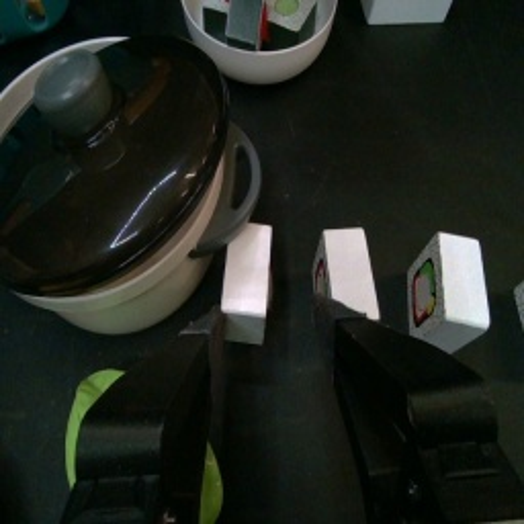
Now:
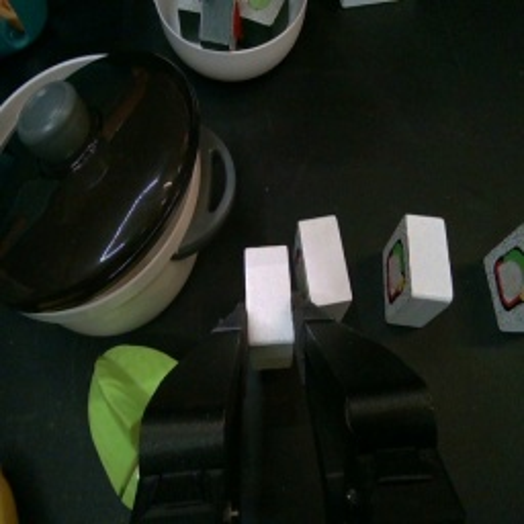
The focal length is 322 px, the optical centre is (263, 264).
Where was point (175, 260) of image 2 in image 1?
[191, 258]
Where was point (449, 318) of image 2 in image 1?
[477, 348]
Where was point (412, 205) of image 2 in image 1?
[438, 227]
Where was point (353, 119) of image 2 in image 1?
[377, 134]
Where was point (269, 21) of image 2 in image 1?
[295, 27]
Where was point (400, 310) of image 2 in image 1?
[428, 333]
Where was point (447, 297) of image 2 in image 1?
[483, 323]
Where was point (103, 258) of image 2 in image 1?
[113, 245]
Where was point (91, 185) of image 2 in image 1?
[108, 164]
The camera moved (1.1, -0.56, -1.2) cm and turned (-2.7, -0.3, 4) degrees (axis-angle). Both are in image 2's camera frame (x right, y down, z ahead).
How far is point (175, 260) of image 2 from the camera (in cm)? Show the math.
In image 1: (191, 258)
Lens distortion: small
Without the rotation = (191, 258) rotated by (2.7, 0.3, -4) degrees = (192, 248)
Disparity in x = 192 - 175 = 17 px
Pixels from centre = 192 - 263 = -71 px
Depth = (focal length · move right - pixels from centre · move ahead) / disparity = (322 · 1.1 - (-71) · (-1.2)) / 17 = (354.2 - 85.2) / 17 = 269 / 17 = 15.8 cm
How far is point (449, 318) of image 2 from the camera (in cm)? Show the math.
In image 1: (477, 348)
Lens distortion: small, but non-square pixels can throw off triangulation
Estimated depth ≈ 18.9 cm
